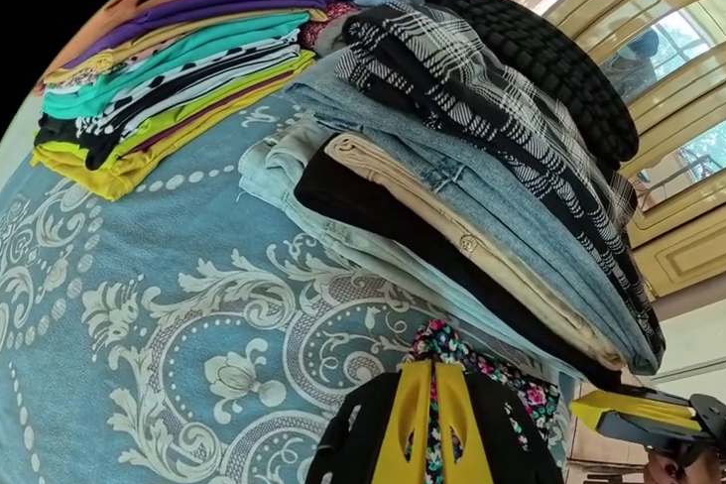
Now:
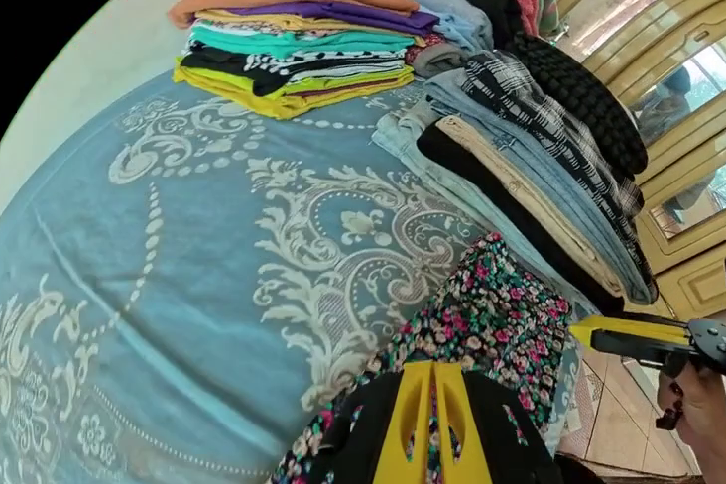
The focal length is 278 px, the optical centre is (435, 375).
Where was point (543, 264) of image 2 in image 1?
[515, 337]
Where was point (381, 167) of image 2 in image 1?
[256, 242]
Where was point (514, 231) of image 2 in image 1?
[471, 301]
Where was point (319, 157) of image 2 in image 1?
[165, 254]
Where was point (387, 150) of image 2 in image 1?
[266, 201]
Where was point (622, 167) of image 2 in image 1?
[607, 155]
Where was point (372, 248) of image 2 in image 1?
[261, 417]
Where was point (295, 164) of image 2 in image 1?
[134, 283]
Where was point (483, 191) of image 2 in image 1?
[417, 253]
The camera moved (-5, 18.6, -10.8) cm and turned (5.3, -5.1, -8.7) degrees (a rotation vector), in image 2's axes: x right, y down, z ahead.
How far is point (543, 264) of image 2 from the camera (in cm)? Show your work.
Match in image 1: (515, 337)
Lens distortion: too large to triangulate
Depth ~ 41.8 cm
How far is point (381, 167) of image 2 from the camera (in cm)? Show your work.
Match in image 1: (256, 242)
Lens distortion: too large to triangulate
Depth ~ 35.0 cm
